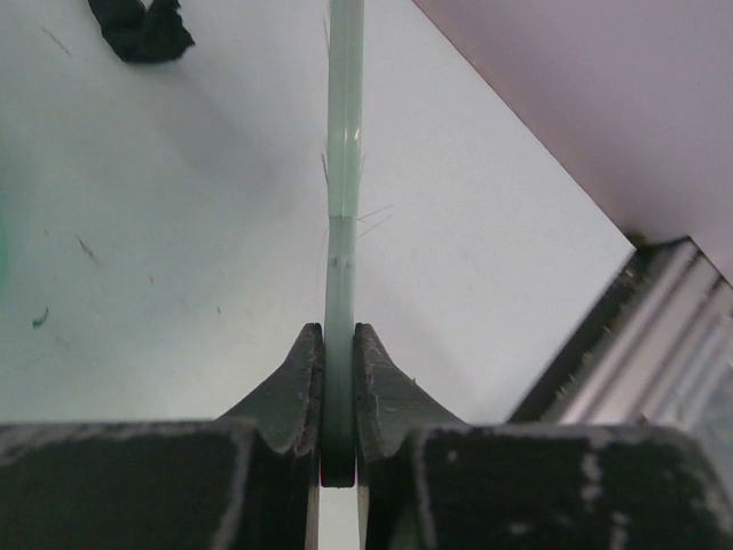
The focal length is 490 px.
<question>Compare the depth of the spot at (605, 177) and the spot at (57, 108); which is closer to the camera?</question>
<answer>the spot at (57, 108)</answer>
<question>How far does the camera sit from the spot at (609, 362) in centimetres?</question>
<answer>38.6 cm</answer>
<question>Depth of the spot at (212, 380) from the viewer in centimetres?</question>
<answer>29.1 cm</answer>
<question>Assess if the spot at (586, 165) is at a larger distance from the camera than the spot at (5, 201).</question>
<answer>yes</answer>
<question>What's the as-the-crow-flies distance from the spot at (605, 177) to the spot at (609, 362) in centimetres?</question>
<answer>17.1 cm</answer>
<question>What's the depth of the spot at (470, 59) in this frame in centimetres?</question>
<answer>45.5 cm</answer>
